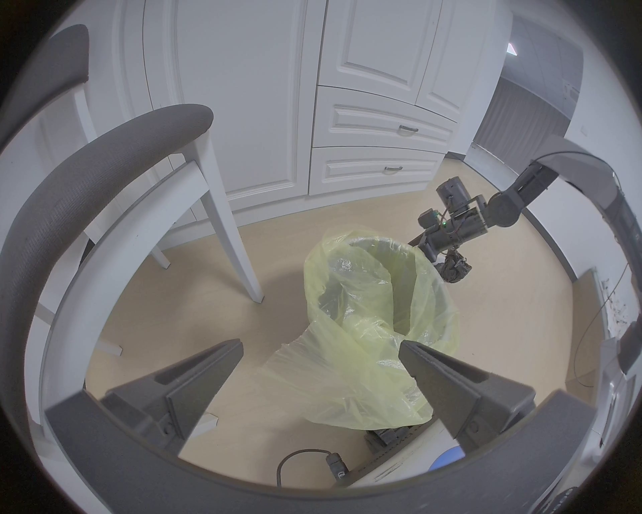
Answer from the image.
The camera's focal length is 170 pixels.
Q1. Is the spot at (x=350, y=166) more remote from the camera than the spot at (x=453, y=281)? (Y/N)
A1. Y.

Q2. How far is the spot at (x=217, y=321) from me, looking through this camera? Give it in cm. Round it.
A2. 40 cm.

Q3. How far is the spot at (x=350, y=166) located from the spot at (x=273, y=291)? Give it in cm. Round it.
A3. 52 cm.

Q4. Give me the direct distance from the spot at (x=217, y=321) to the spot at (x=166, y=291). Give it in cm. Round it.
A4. 22 cm.

